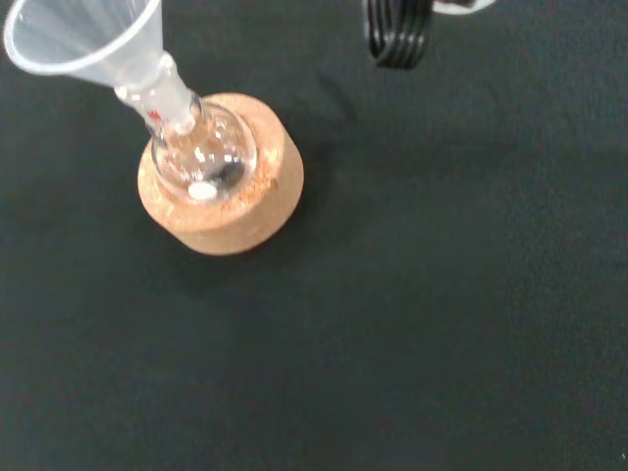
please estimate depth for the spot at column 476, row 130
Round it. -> 29 cm
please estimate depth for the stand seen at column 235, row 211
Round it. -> 28 cm
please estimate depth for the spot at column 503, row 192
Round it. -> 28 cm
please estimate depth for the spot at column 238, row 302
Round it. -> 29 cm
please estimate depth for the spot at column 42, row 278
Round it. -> 33 cm
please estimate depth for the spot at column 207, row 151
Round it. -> 27 cm
